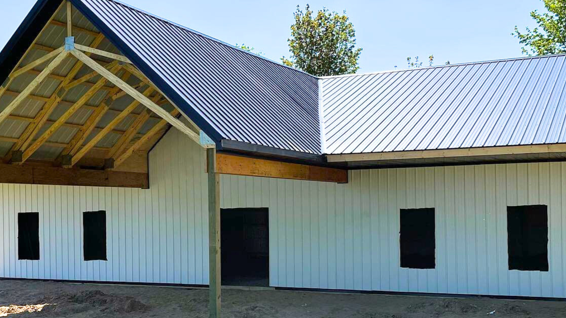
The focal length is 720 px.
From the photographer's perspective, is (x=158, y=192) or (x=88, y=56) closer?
(x=88, y=56)

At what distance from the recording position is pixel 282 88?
50.9 ft

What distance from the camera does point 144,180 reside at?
1670 centimetres

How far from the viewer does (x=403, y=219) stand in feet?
46.3

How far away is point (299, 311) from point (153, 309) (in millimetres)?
2653

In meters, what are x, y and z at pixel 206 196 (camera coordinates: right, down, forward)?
(-1.72, 0.84, 16.20)

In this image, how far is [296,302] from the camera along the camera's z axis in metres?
13.5

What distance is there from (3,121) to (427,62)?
104 feet

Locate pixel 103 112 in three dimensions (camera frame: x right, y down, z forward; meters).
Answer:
(-3.59, -0.93, 14.51)

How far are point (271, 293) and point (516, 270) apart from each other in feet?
16.0

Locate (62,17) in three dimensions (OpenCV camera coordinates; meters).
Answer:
(-3.66, -2.35, 12.00)

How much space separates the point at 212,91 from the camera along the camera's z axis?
11.9m

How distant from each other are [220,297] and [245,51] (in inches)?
300

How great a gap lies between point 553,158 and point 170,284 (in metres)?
8.69

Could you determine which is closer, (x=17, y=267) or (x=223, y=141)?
(x=223, y=141)

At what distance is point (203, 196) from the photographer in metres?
16.2

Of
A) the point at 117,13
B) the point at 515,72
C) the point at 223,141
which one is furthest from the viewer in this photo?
the point at 515,72

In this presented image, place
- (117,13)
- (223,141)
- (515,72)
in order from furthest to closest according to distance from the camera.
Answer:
(515,72) > (117,13) > (223,141)

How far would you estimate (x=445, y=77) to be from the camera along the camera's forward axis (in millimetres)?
16555

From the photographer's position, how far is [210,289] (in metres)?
10.3

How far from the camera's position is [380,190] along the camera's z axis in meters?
14.3

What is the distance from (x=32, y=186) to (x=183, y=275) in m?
4.83

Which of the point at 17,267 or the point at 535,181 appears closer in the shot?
the point at 535,181
